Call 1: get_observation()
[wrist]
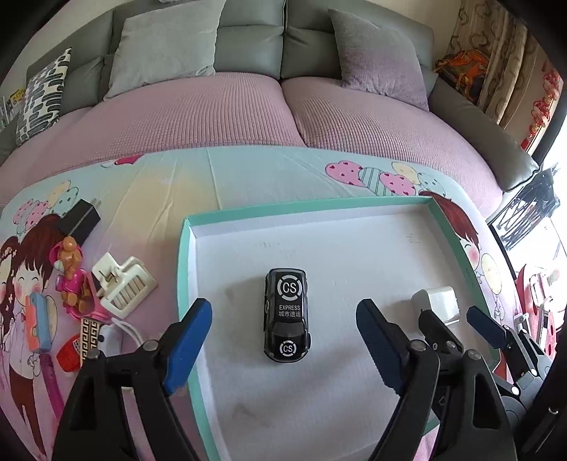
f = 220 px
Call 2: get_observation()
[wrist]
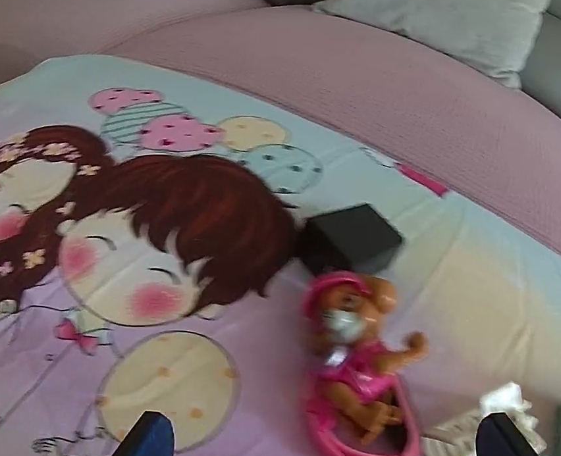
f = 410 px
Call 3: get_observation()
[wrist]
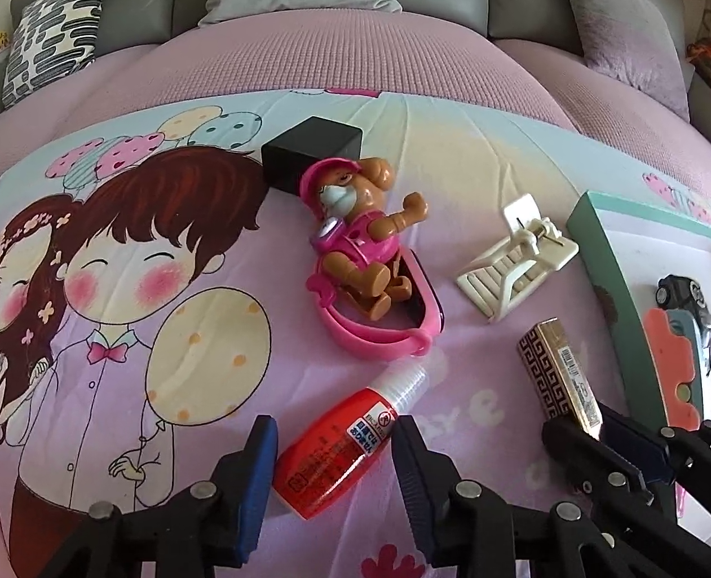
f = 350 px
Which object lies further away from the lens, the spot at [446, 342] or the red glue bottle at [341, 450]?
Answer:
The spot at [446, 342].
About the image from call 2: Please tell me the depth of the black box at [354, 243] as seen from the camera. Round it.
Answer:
Approx. 22 centimeters.
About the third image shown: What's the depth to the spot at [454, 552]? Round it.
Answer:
Approx. 6 centimeters.
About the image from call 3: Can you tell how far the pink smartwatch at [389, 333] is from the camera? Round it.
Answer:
Approx. 14 centimeters.
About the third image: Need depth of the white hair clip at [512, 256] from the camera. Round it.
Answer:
Approx. 14 centimeters.
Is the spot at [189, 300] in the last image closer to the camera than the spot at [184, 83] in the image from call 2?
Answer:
Yes.
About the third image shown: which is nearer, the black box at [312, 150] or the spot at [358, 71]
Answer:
The black box at [312, 150].
